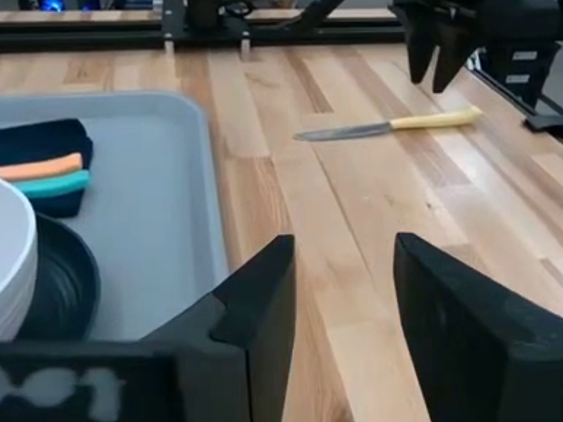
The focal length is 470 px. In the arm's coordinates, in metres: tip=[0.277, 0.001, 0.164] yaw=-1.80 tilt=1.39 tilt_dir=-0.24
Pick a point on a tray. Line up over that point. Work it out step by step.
Tray: pixel (166, 146)
Going straight down, the gripper lands: below the image
Gap right in the image ≈ -0.143 m
Gap up in the image ≈ 0.324 m
Image right, in the arm's axes = (cos(yaw), sin(yaw)) = (cos(-1.80), sin(-1.80)) = (-0.227, -0.974)
Image up, in the arm's axes = (-sin(yaw), cos(yaw)) = (0.974, -0.227)
Move = gap right · image right + gap up · image up = -0.143 · (-0.227, -0.974) + 0.324 · (0.974, -0.227) = (0.348, 0.066) m
Goal = tip + move = (0.277, 0.001) + (0.348, 0.066) = (0.625, 0.067) m
Length of the move = √(0.348² + 0.066²) = 0.354 m
Lined up before moving (within 0.02 m)? 0.354 ≥ 0.02, so no
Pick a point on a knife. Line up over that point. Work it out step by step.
Knife: pixel (392, 127)
Going straight down, the gripper lands: below the image
Gap right in the image ≈ 0.086 m
Gap up in the image ≈ 0.387 m
Image right, in the arm's axes = (cos(yaw), sin(yaw)) = (cos(-1.80), sin(-1.80)) = (-0.227, -0.974)
Image up, in the arm's axes = (-sin(yaw), cos(yaw)) = (0.974, -0.227)
Move = gap right · image right + gap up · image up = 0.086 · (-0.227, -0.974) + 0.387 · (0.974, -0.227) = (0.357, -0.172) m
Goal = tip + move = (0.277, 0.001) + (0.357, -0.172) = (0.634, -0.171) m
Length of the move = √(0.357² + (-0.172)²) = 0.396 m
Lined up before moving (within 0.02 m)? 0.396 ≥ 0.02, so no
